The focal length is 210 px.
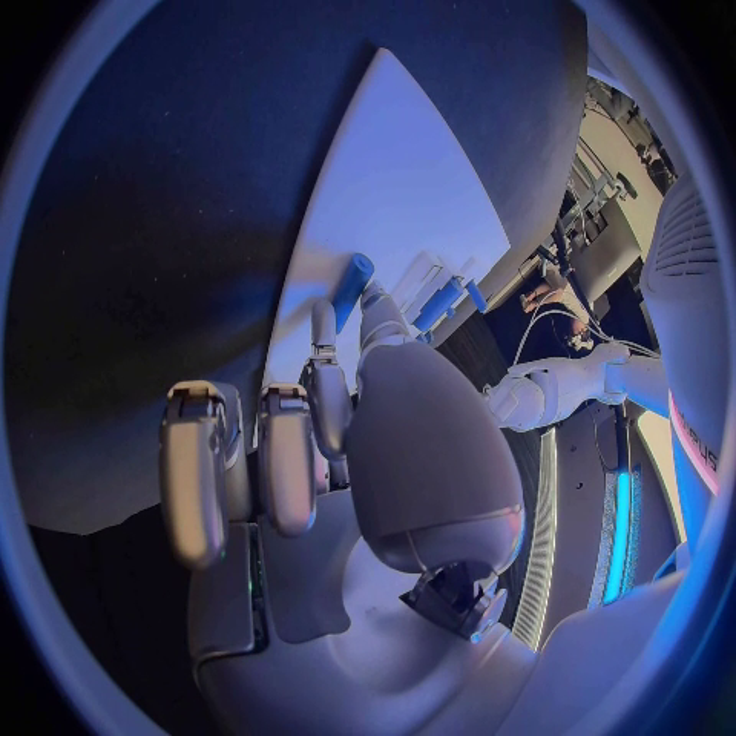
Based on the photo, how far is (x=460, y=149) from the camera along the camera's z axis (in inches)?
3.35

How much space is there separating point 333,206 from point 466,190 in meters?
0.107

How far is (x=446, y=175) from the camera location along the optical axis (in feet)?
0.322

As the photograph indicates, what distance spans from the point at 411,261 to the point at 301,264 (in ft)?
0.319

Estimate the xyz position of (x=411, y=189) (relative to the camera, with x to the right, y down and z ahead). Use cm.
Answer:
(2.7, -7.8, 9.6)

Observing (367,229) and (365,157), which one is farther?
(367,229)

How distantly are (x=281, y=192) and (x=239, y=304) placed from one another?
0.052 meters

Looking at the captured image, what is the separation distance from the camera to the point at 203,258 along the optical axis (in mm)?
64

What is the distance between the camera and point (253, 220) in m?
0.067

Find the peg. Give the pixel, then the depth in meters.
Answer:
(354,282), 0.114 meters

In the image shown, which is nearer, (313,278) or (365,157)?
(365,157)

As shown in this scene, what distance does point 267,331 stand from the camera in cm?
12.5

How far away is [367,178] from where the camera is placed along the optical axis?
0.257 ft

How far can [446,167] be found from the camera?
0.306 feet

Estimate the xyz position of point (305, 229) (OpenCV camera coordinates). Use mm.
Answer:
(-25, -50, 83)

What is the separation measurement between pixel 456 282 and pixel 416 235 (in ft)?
0.252

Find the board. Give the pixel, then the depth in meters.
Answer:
[384, 170], 0.079 meters

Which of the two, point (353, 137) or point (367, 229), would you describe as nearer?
point (353, 137)

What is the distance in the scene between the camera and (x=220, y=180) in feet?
0.156
